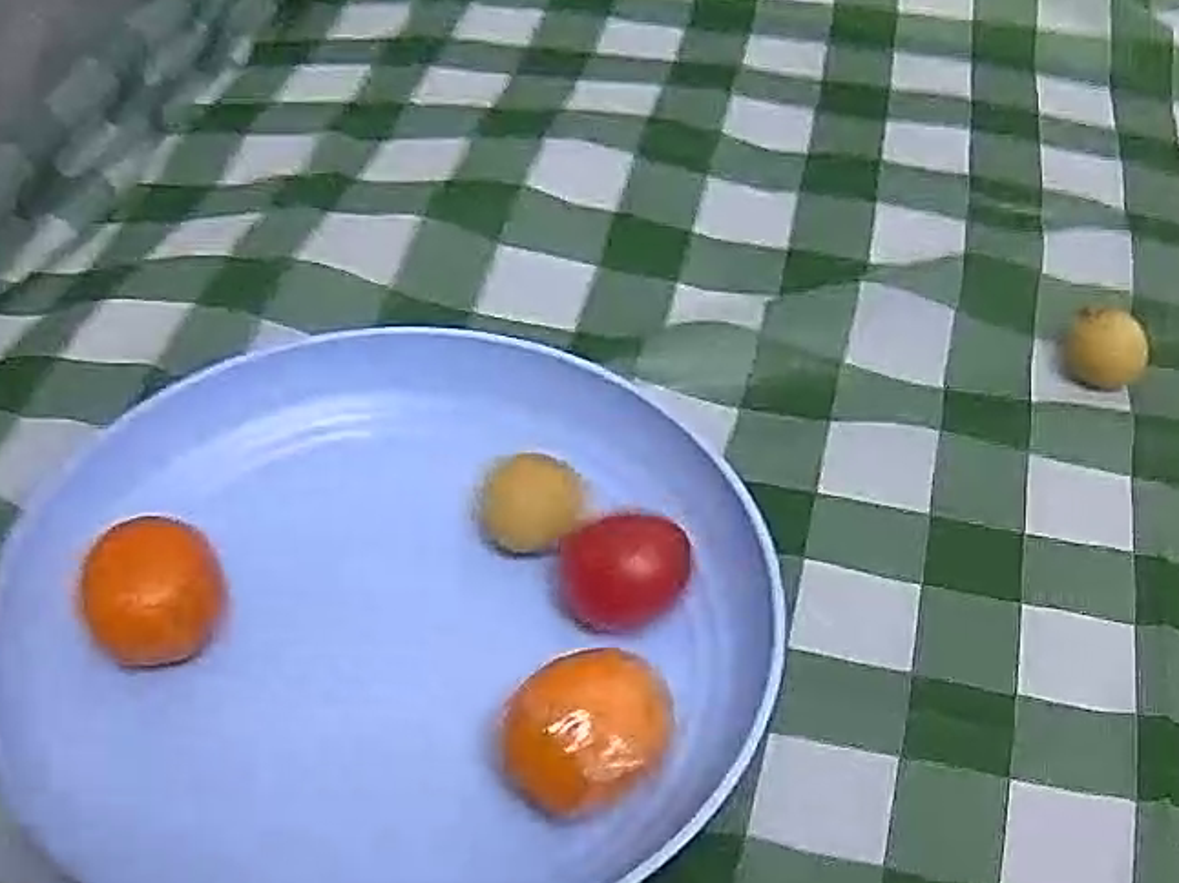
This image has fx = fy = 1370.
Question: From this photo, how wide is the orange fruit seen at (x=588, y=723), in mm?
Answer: A grasp on the orange fruit seen at (x=588, y=723) requires a jaw opening of about 40 mm.

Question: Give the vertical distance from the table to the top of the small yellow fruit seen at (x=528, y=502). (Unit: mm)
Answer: Measured up from the table, the highest point of the small yellow fruit seen at (x=528, y=502) is at 22 mm.

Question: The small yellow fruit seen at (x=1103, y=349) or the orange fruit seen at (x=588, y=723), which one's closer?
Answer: When the orange fruit seen at (x=588, y=723) and the small yellow fruit seen at (x=1103, y=349) are compared by distance to the camera, the closer is the orange fruit.

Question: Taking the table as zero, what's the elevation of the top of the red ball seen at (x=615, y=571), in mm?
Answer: Measured up from the table, the highest point of the red ball seen at (x=615, y=571) is at 27 mm.

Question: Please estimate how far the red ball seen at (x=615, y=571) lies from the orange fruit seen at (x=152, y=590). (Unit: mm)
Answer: From the red ball seen at (x=615, y=571) to the orange fruit seen at (x=152, y=590) it is 114 mm.

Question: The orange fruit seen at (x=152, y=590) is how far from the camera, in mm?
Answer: The estimated depth of the orange fruit seen at (x=152, y=590) from the camera is 329 mm.

